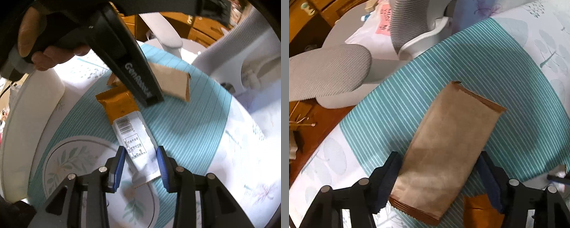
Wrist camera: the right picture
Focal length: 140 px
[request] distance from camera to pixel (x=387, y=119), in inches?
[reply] 4.6 inches
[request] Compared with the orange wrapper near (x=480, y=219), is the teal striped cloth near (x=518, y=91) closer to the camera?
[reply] no
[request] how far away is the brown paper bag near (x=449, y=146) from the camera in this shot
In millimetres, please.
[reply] 103 millimetres
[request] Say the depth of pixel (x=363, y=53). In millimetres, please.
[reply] 126 millimetres
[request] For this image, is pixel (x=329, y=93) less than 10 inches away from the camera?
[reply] yes
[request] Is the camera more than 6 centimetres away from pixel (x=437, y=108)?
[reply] yes
